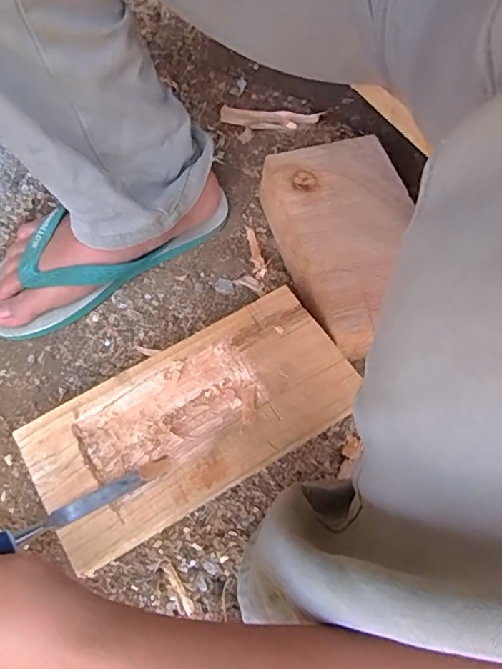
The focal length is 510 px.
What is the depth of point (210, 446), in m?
0.396
